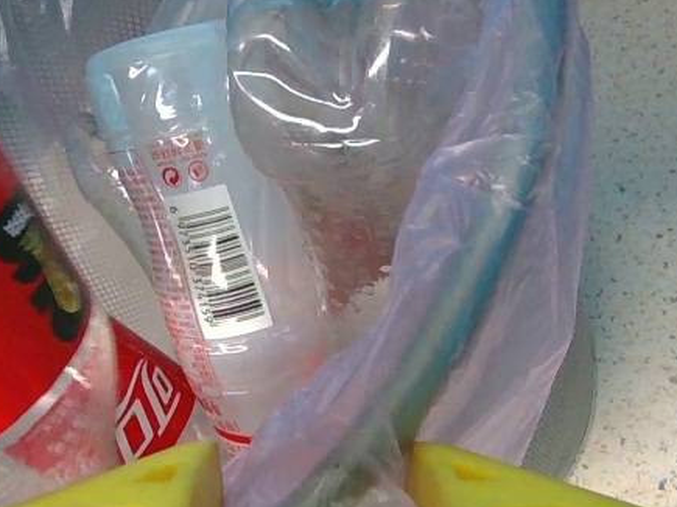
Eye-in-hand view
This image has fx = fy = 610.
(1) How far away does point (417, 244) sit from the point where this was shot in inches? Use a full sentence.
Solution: The camera sees point (417, 244) at a depth of 3.7 inches.
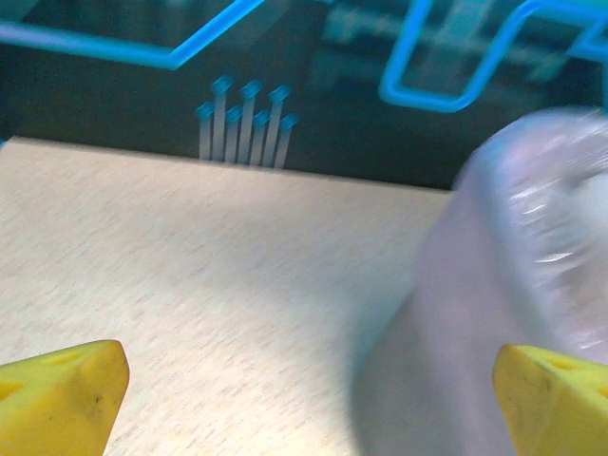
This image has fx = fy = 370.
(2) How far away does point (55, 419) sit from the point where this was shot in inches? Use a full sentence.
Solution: The camera sees point (55, 419) at a depth of 2.7 inches.
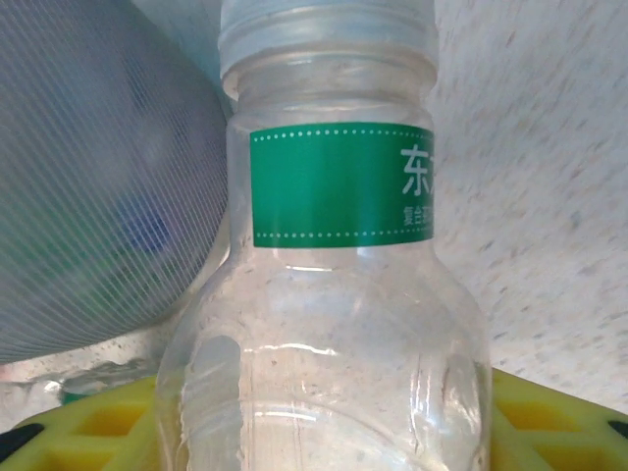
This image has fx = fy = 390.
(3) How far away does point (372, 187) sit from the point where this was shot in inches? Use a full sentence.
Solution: The camera sees point (372, 187) at a depth of 2.7 inches.
